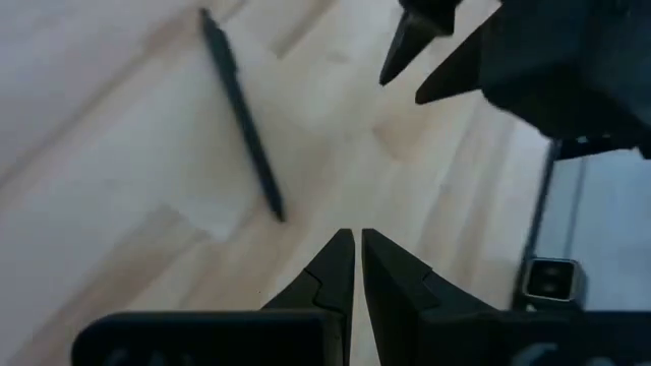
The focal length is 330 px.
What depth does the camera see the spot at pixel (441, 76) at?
210 mm
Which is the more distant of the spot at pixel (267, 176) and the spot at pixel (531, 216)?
The spot at pixel (531, 216)
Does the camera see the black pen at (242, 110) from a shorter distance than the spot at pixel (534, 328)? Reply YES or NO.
NO
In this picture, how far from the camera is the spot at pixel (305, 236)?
230 mm
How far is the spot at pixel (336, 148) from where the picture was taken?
256 mm
